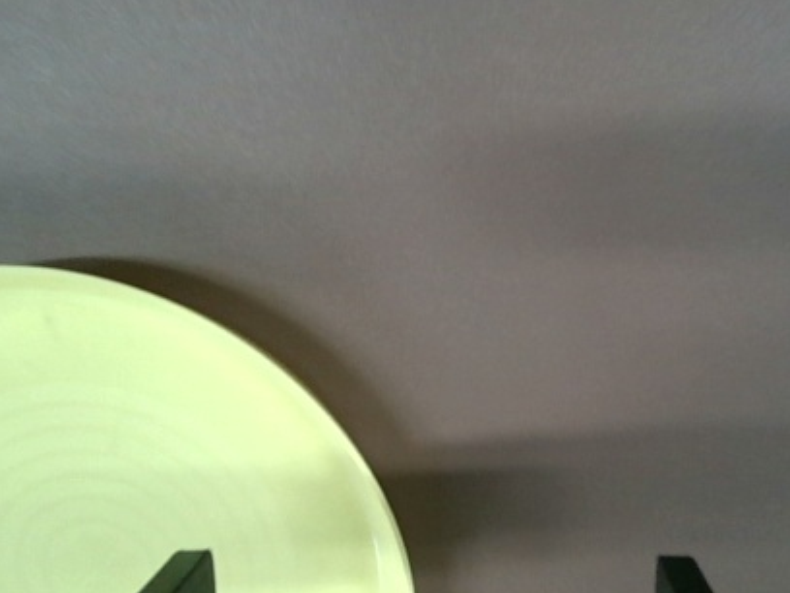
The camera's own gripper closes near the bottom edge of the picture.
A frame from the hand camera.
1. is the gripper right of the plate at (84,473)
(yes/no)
yes
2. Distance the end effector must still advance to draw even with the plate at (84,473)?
3.2cm in the pointing direction.
